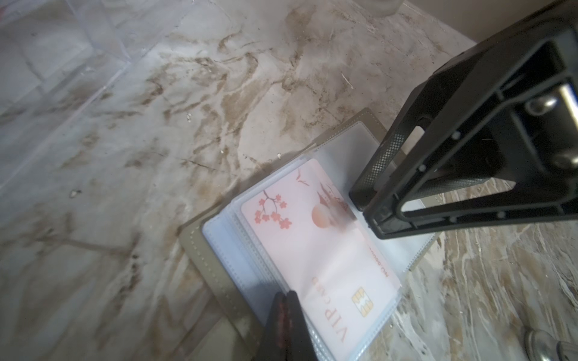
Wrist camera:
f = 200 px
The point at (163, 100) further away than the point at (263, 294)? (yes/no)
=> yes
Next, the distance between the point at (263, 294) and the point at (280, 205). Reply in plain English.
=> The direct distance between the point at (263, 294) and the point at (280, 205) works out to 4.0 cm.
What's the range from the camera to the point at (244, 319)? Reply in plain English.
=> The depth of the point at (244, 319) is 9.4 cm.
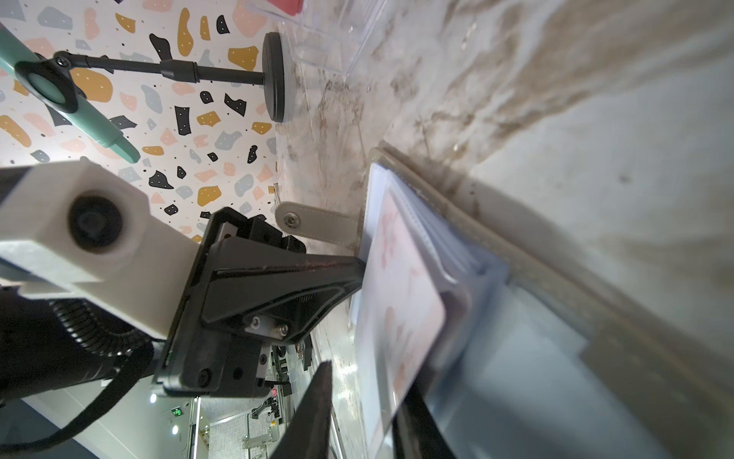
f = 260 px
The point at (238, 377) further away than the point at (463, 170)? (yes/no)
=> yes
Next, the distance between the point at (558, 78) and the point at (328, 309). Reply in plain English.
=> The direct distance between the point at (558, 78) and the point at (328, 309) works out to 13.4 cm.
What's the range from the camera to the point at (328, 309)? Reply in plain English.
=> The depth of the point at (328, 309) is 14.8 cm.
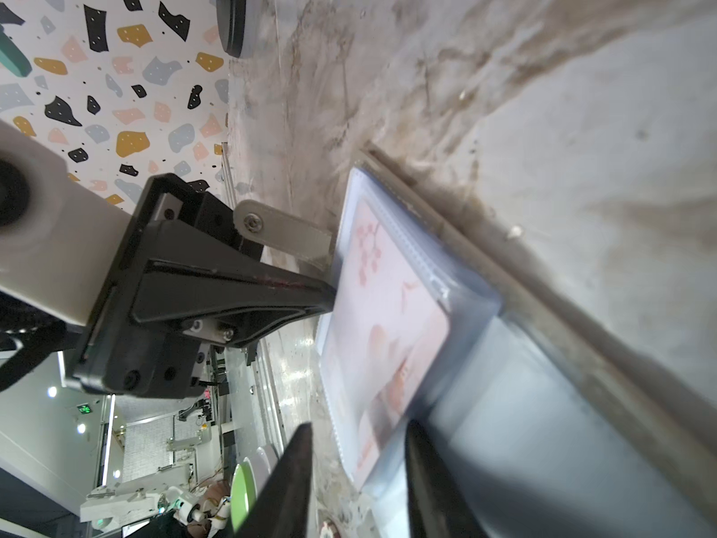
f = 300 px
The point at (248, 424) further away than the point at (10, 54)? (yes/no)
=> yes
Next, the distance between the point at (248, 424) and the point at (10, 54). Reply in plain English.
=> The direct distance between the point at (248, 424) and the point at (10, 54) works out to 50.4 cm.
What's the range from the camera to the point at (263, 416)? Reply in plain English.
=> The depth of the point at (263, 416) is 34.6 cm.
